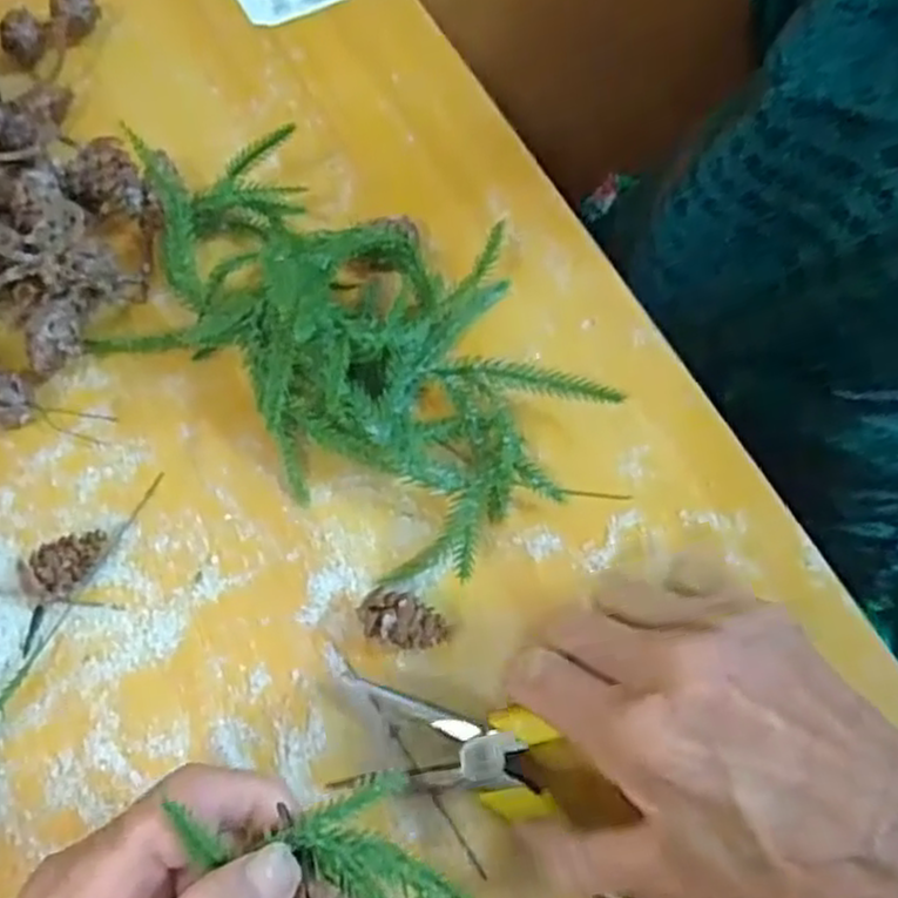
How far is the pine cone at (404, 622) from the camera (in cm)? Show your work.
Edge pixels: (357, 607), (451, 633)
Actual size ~ 3.7 cm
Apparent size = sqrt((451 - 357)**2 + (633 - 607)**2) = 98 px
Focal length ~ 860 px
Distance from the camera = focal length * actual size / apparent size = 860 * 3.7 / 98 = 32.5 cm
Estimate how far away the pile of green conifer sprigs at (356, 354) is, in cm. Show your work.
Edge pixels: (134, 149), (567, 493)
Actual size ~ 23.7 cm
Apparent size = sqrt((567 - 134)**2 + (493 - 149)**2) = 553 px
Distance from the camera = focal length * actual size / apparent size = 860 * 23.7 / 553 = 36.9 cm
